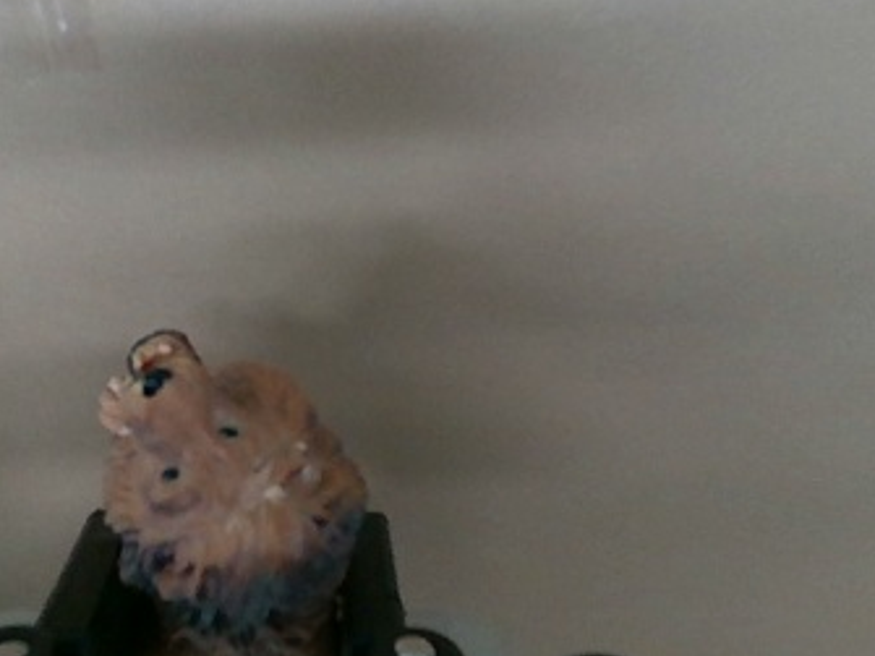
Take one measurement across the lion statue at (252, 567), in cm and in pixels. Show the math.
Physical span: about 3.2 cm
Opposite edges: (121, 567), (348, 567)
Span in the image = 348 - 121 = 227 px
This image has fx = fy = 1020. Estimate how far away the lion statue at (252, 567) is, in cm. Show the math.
Distance = focal length * physical span / span in the image = 1020 * 3.2 / 227 = 14.4 cm
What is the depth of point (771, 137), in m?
0.24
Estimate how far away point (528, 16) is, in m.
0.23
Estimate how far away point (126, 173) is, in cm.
24.7
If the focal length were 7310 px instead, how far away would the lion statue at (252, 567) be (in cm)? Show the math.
Distance = focal length * physical span / span in the image = 7310 * 3.2 / 227 = 103.0 cm
